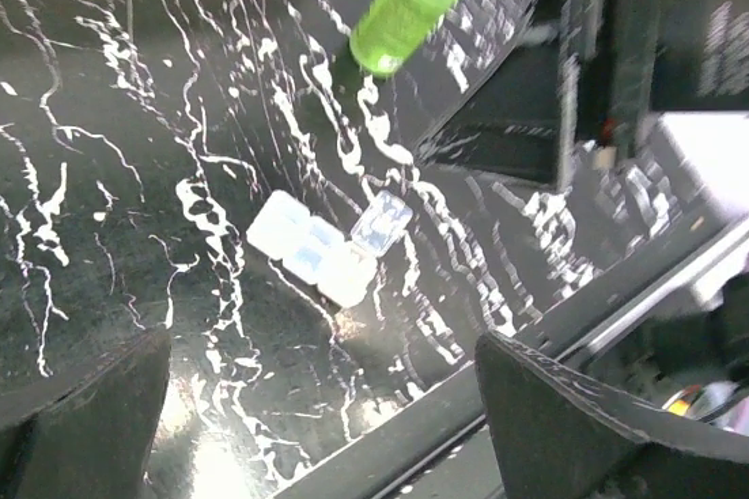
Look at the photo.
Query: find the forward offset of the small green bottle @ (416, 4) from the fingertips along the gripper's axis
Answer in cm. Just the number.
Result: 31
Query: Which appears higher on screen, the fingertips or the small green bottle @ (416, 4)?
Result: the small green bottle @ (416, 4)
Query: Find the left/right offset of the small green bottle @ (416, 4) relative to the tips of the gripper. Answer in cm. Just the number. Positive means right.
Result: +6
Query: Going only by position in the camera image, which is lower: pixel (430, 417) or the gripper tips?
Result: pixel (430, 417)
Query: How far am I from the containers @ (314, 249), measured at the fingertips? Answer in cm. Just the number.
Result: 20
